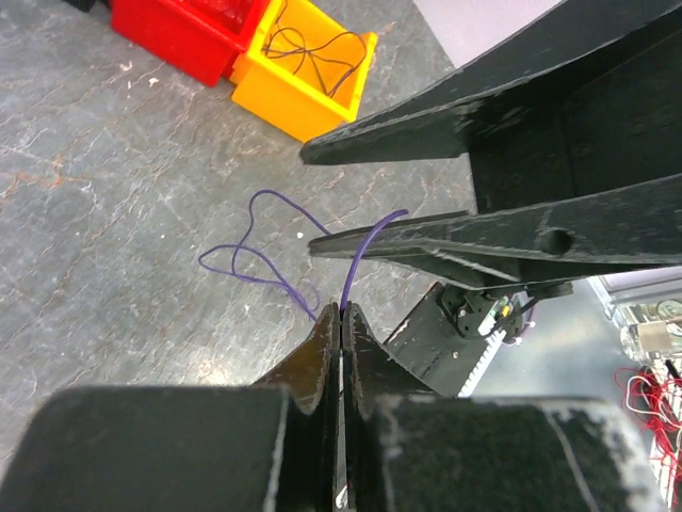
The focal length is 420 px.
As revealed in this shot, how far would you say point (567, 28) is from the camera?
0.117m

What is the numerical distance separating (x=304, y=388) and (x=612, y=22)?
0.121m

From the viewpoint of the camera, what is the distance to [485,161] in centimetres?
17.5

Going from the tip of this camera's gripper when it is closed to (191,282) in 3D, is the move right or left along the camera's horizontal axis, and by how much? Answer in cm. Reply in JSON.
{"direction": "left", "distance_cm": 13.4}

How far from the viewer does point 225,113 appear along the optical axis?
431 mm

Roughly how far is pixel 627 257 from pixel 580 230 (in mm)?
13

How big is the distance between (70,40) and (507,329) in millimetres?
596

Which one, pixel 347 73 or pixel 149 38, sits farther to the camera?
pixel 347 73

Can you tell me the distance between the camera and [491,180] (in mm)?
174

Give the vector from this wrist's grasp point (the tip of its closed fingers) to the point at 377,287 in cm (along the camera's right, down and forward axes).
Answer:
(3.7, 1.5, 33.2)

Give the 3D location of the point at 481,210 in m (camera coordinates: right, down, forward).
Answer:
(0.058, -0.020, 0.182)

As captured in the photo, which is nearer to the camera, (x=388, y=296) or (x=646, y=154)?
(x=646, y=154)

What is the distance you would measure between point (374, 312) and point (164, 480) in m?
0.445

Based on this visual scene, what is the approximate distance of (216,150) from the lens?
16.26 inches

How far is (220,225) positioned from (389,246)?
0.951ft

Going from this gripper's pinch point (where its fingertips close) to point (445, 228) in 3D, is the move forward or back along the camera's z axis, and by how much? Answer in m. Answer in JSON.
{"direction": "back", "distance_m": 0.018}

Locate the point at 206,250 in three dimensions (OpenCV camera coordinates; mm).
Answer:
(-129, -6, 380)

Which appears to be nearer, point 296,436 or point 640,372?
point 296,436

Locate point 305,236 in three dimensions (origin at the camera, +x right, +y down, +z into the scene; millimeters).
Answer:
(-45, -22, 445)

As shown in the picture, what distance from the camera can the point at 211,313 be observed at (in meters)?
0.367

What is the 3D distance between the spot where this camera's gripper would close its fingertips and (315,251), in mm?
23

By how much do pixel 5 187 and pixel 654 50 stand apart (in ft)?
1.277

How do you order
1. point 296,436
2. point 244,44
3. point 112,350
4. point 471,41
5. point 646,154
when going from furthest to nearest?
point 471,41 → point 244,44 → point 112,350 → point 646,154 → point 296,436

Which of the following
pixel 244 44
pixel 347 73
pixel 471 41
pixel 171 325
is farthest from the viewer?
pixel 471 41

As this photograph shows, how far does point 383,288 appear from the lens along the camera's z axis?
48.6cm

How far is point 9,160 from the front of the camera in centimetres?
31.2

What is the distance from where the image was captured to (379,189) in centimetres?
52.7
